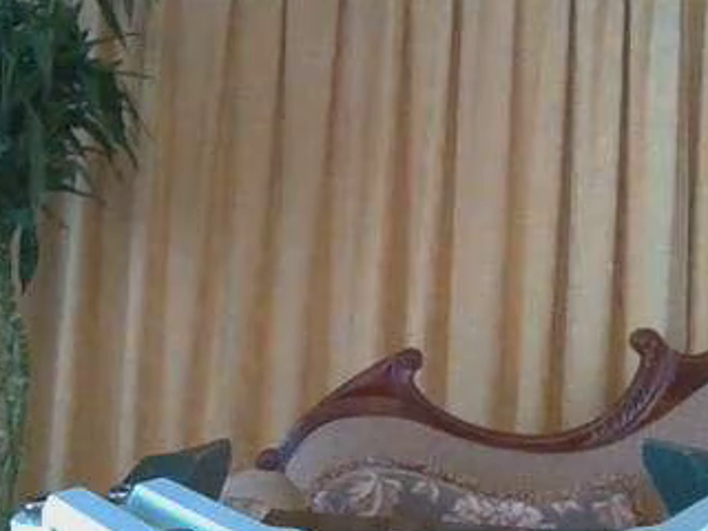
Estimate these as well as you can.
**Let me know the depth of the surface at (306, 330). I need it in centimetres. Format: JSON**
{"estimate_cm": 261}

**What's the distance from my viewpoint to the surface at (680, 266) in centimetres? Format: JSON**
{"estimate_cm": 249}

**Is the surface at (69, 140) located more distant from the camera compared to the surface at (240, 18)? Format: JSON**
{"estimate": false}

**Can you tell how far the surface at (598, 109) is from the camera in centimetres? Format: JSON**
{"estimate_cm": 252}

**Please determine how far apart the surface at (680, 266) and the surface at (69, 140) are. I need it in centimetres. Format: JSON**
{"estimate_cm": 173}

